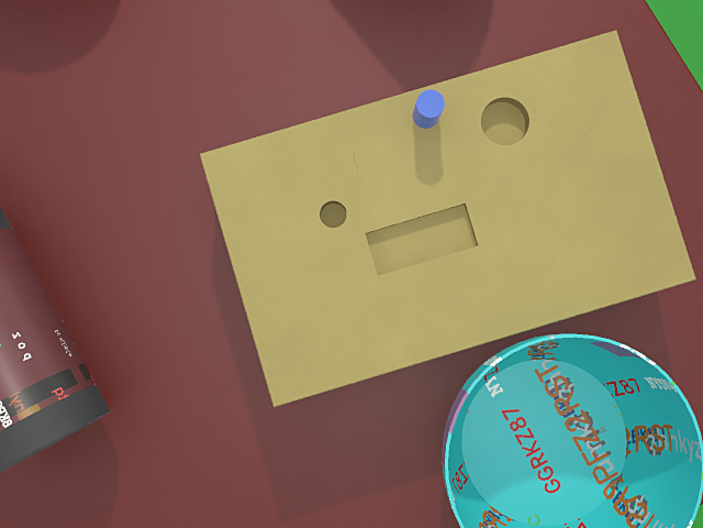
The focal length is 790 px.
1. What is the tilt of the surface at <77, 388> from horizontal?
67 degrees
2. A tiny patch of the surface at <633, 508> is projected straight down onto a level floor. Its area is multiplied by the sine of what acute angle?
22 degrees
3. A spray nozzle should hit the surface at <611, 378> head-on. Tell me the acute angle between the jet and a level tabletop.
27 degrees
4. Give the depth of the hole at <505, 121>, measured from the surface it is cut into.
0.4 in
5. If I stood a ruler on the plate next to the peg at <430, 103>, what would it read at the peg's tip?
0.9 in
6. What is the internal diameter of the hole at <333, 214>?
0.5 in
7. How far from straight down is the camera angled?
3 degrees
